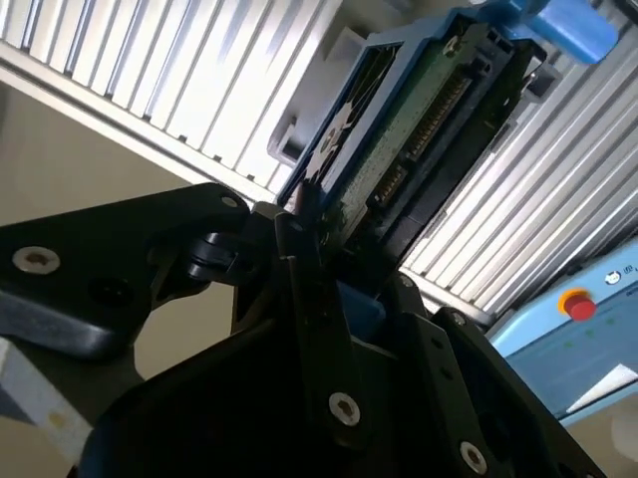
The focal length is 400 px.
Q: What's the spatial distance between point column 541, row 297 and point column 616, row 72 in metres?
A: 0.249 meters
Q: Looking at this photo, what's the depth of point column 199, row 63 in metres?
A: 0.387 meters
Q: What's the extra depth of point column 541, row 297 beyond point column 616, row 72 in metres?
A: 0.075 meters
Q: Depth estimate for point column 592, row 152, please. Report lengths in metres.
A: 0.423 meters
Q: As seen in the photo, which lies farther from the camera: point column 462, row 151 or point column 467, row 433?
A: Point column 462, row 151
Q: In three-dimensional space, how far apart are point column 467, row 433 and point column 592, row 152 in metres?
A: 0.461 meters
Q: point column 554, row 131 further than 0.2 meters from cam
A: Yep
